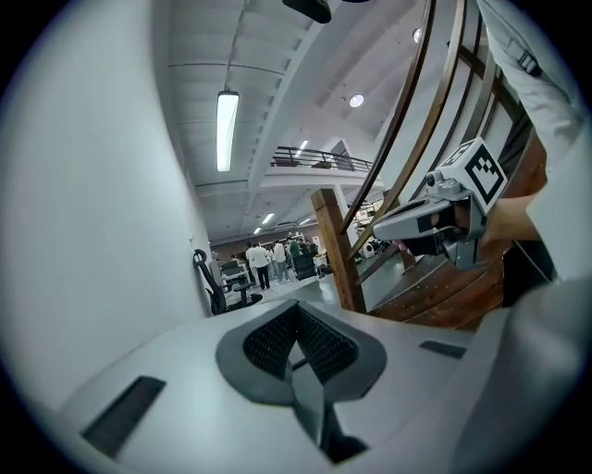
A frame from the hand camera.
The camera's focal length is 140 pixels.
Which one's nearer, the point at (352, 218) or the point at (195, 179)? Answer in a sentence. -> The nearer one is the point at (352, 218).
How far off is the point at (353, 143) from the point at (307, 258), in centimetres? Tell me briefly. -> Roughly 507cm in a straight line.
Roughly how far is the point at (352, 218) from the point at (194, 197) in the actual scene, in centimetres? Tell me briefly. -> approx 270cm
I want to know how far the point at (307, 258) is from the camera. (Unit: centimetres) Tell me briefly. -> Roughly 335cm from the viewpoint.
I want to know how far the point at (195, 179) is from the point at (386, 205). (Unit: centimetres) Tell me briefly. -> Somewhere around 299cm.
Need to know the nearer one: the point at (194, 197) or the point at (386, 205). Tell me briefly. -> The point at (386, 205).
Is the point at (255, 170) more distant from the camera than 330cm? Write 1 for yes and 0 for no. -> 0
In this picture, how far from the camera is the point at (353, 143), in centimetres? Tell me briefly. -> Close to 489cm.
